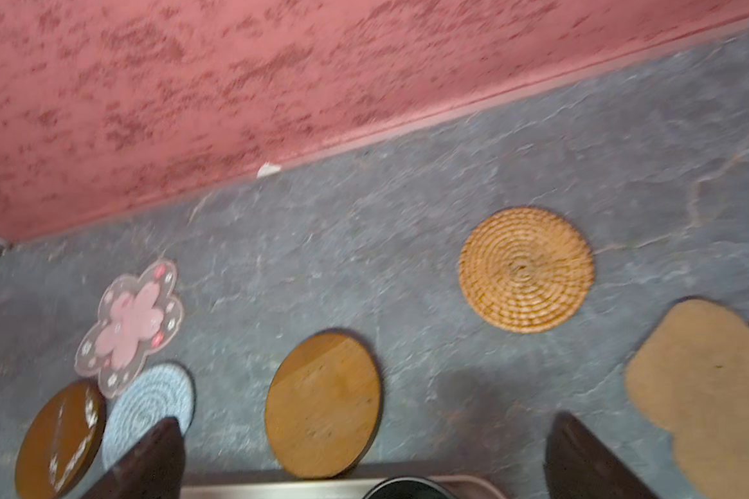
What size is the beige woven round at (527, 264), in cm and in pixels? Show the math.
Actual size ~ 10.7 cm
Opposite edges: (497, 326), (553, 213)
Size in the image = sqrt((553 - 497)**2 + (326 - 213)**2) = 126 px
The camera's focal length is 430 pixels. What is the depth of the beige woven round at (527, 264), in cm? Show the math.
Distance from the camera = focal length * actual size / size in the image = 430 * 10.7 / 126 = 36.5 cm
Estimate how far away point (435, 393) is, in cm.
35.1
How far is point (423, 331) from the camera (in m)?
0.38
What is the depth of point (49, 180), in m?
0.65
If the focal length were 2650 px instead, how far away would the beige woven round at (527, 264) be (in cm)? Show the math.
Distance from the camera = focal length * actual size / size in the image = 2650 * 10.7 / 126 = 225.0 cm
